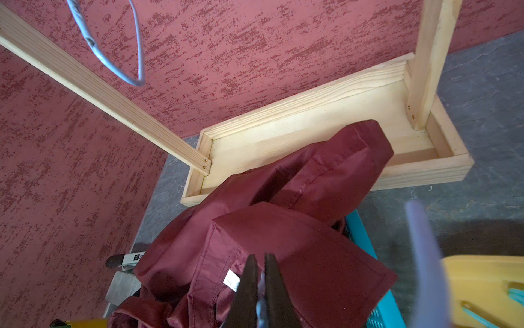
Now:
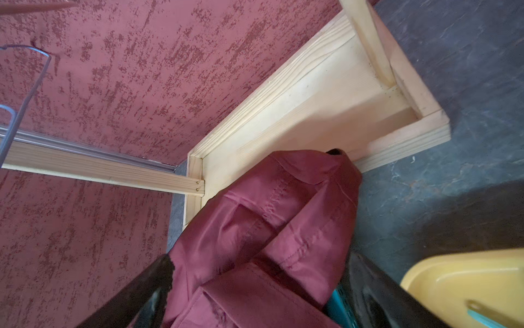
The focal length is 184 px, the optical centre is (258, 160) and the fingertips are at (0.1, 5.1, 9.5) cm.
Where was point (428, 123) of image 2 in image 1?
[457, 161]
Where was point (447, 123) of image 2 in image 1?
[472, 165]
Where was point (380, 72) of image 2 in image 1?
[419, 114]
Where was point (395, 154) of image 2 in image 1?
[420, 180]
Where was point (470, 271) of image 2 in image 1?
[467, 278]
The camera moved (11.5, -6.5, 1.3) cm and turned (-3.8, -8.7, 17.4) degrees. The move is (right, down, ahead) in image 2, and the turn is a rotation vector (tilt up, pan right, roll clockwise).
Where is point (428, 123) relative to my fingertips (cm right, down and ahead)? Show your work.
In image 1: (457, 161)
Lens distortion: small
Corrected for the turn = (457, 161) rotated by (3.8, 8.7, -17.4) degrees = (520, 70)
Disparity in x = 520 − 428 = 92 px
Pixels from centre = 520 − 258 = 262 px
Depth = (focal length × move right − pixels from centre × move ahead) / disparity = (184 × 11.5 − 262 × 1.3) / 92 = (2116 − 340.6) / 92 = 1775.4 / 92 = 19.3 cm
Right of the camera ≈ 17.9 cm
Down from the camera ≈ -3.6 cm
Offset = (right, down, depth) − fingertips = (17.9, -3.6, 19.3) − (0.1, 5.1, 9.5) = (17.8, -8.7, 9.8) cm
Between the fingers? no
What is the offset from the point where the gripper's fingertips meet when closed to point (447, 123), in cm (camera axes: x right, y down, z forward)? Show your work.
In image 1: (472, 165)
Lens distortion: small
Corrected for the turn = (472, 165) rotated by (3.8, 8.7, -17.4) degrees = (543, 68)
Disparity in x = 543 − 447 = 96 px
Pixels from centre = 543 − 258 = 285 px
Depth = (focal length × move right − pixels from centre × move ahead) / disparity = (184 × 11.5 − 285 × 1.3) / 96 = (2116 − 370.5) / 96 = 1745.5 / 96 = 18.2 cm
Right of the camera ≈ 18.8 cm
Down from the camera ≈ -3.4 cm
Offset = (right, down, depth) − fingertips = (18.8, -3.4, 18.2) − (0.1, 5.1, 9.5) = (18.7, -8.5, 8.7) cm
Between the fingers? no
